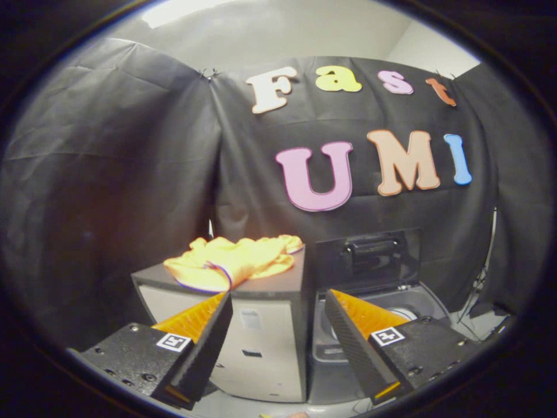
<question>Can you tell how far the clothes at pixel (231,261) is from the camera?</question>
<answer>Its depth is about 29.8 cm.</answer>
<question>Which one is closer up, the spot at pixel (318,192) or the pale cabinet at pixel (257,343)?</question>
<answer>Pretty sure it's the pale cabinet at pixel (257,343).</answer>
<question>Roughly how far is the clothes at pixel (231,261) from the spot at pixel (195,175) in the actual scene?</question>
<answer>Roughly 49.1 cm.</answer>
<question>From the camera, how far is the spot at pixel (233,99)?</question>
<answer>It's 77.4 cm away.</answer>
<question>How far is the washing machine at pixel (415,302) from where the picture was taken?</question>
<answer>The camera is 39.8 cm from the washing machine at pixel (415,302).</answer>
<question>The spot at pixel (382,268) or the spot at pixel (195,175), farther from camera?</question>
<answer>The spot at pixel (195,175), by depth.</answer>
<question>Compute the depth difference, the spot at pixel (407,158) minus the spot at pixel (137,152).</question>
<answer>18.1 cm, approximately.</answer>
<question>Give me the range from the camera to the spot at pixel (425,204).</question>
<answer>Its depth is about 63.2 cm.</answer>
